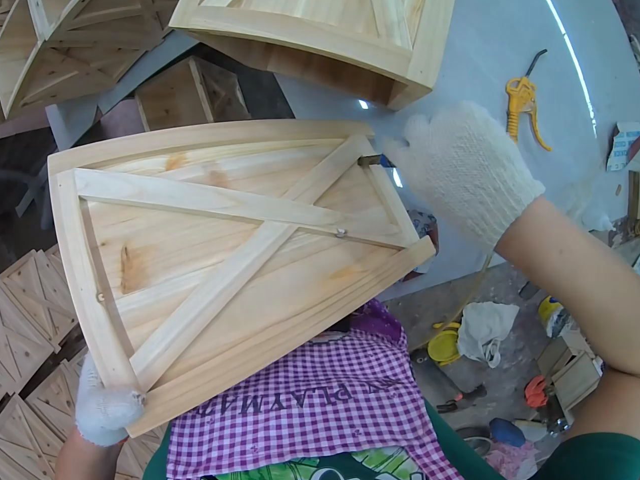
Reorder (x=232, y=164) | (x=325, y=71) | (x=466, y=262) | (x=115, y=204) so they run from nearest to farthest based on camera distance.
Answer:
(x=115, y=204)
(x=232, y=164)
(x=325, y=71)
(x=466, y=262)

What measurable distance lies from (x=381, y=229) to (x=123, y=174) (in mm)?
269

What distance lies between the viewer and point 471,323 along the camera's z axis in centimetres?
55.9

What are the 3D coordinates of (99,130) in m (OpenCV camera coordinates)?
(-1.108, -0.596, 1.219)

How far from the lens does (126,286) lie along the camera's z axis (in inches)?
7.75

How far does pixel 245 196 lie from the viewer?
0.264 metres

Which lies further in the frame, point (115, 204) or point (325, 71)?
point (325, 71)

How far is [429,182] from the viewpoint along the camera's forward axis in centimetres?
22.3

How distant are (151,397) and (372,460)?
0.535 feet

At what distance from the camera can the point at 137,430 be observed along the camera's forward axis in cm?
15.6

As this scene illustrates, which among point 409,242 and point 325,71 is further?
point 325,71

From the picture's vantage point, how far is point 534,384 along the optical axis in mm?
606

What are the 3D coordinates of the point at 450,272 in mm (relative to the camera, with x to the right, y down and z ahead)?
(239, 55, 530)

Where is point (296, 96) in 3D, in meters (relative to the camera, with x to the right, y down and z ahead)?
(-0.034, -0.226, 0.447)

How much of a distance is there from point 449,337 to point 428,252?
31.5cm

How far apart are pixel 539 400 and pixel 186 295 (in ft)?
2.874

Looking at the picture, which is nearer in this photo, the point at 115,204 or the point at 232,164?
the point at 115,204

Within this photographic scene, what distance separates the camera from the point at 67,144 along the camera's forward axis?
0.803 m

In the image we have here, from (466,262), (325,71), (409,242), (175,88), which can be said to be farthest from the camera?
(175,88)

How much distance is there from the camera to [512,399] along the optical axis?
2.091 ft

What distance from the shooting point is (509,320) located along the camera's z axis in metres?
0.551

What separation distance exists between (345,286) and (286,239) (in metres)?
0.071

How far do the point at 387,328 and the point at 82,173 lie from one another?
0.455m
